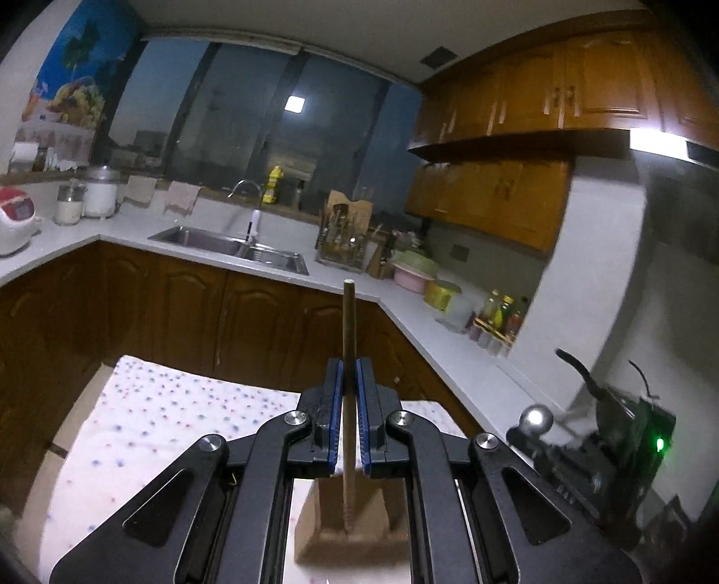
[INFO] extra camera distance the utensil rack at (342, 238) compared to the white dotted cloth at (148, 413): 120.6 centimetres
[INFO] the point at (227, 395) depth value: 48.7 centimetres
[INFO] camera range to the sink at (234, 247): 141.8 centimetres
[INFO] the kitchen counter at (441, 333) or the point at (298, 424) farther away: the kitchen counter at (441, 333)
[INFO] the point at (477, 78) depth: 102.6 centimetres
[INFO] the point at (371, 74) depth: 157.2 centimetres
[INFO] the kitchen counter at (441, 333) to the utensil rack at (342, 238) dist: 78.3 centimetres
